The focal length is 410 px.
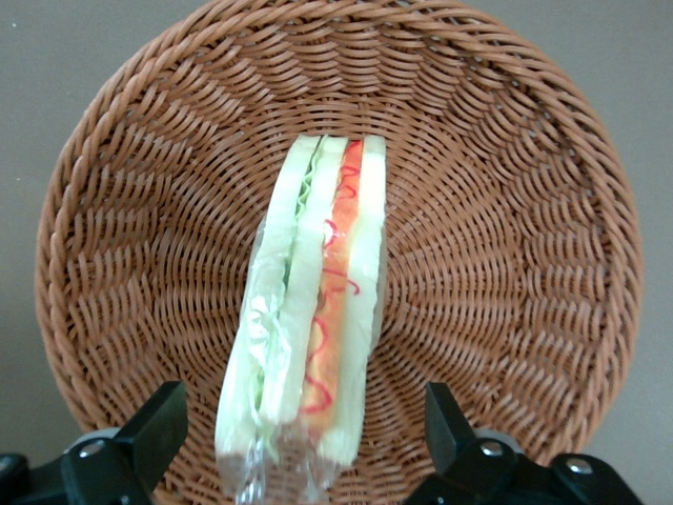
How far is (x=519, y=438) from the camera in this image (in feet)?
0.729

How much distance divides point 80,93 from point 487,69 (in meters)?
0.220

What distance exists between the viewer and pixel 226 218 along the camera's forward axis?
233 millimetres

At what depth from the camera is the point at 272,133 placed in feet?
0.738

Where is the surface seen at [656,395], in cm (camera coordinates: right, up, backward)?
(20.7, -8.9, -26.5)

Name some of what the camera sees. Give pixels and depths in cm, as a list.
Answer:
- sandwich [311, 327]: 14.4 cm

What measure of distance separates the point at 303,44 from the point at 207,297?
0.476ft

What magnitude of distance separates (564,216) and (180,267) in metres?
0.211

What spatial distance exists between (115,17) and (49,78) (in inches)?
2.01

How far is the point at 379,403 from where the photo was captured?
25.1cm

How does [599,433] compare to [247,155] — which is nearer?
[247,155]

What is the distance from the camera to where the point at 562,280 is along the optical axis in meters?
0.219

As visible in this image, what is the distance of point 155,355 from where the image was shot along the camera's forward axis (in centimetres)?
24.0

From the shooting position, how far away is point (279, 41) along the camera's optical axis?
0.188m

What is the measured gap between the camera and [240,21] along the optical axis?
174 mm

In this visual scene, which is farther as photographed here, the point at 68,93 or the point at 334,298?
the point at 68,93

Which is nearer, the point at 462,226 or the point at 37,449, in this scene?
the point at 462,226

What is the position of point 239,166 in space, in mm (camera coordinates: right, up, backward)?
(-56, 51, -226)
